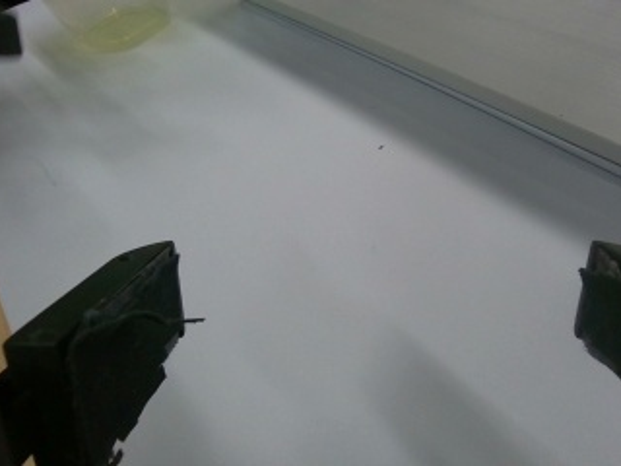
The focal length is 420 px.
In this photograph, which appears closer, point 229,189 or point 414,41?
point 229,189

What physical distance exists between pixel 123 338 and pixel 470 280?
13.6cm

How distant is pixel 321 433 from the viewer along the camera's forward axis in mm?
144

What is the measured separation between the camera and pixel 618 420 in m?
0.128

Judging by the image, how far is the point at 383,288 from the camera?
172 mm

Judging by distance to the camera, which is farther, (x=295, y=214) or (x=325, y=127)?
(x=325, y=127)

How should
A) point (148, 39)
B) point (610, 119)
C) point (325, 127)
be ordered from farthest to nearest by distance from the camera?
point (148, 39)
point (325, 127)
point (610, 119)

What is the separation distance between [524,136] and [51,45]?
361 mm

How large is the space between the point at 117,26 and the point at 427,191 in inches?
10.76

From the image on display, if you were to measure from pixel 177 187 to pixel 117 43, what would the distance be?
0.174 m

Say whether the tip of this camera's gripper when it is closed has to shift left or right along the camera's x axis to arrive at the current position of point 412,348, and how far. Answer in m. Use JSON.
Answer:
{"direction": "right", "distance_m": 0.021}

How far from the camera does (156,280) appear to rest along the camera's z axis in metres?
0.081

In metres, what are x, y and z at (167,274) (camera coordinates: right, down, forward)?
(-0.028, 0.008, 0.085)

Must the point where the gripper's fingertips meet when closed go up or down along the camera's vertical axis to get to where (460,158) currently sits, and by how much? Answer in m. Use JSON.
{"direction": "up", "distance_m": 0.046}

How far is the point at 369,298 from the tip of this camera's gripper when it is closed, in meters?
0.062

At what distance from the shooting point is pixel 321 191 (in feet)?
0.688

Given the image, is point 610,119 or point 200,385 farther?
point 610,119

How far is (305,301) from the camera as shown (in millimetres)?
175

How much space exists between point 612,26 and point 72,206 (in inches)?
12.30

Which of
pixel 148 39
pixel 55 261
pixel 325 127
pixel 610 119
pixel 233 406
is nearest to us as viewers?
pixel 233 406

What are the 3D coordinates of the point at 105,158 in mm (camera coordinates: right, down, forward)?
(-119, -44, 254)

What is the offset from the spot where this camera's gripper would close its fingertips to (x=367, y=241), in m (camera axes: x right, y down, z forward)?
(0.009, -0.005, 0.076)

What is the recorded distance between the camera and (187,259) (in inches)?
7.84

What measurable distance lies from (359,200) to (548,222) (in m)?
0.084

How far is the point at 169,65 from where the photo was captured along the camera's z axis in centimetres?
30.7

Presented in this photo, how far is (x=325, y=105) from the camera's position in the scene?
0.251 m

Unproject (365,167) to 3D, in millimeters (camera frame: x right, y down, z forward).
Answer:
(29, -33, 214)
